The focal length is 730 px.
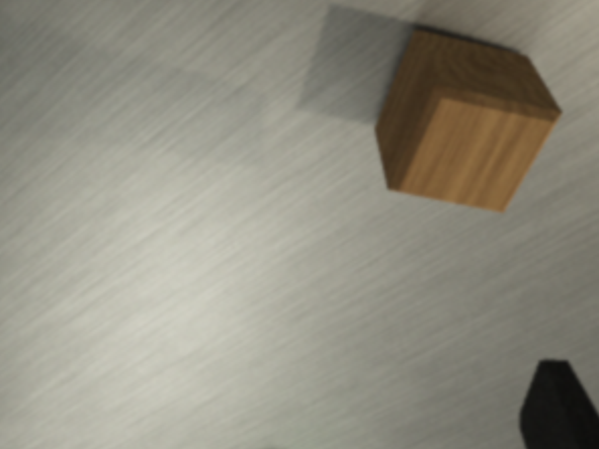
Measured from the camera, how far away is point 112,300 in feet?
0.621

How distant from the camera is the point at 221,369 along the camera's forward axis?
20.9 centimetres

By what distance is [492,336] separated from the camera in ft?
0.669

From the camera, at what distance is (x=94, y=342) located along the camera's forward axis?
0.656ft

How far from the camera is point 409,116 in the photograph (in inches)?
5.29

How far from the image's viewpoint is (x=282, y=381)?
0.702 feet

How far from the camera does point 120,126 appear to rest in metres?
0.154

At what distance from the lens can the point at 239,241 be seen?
17.7 centimetres
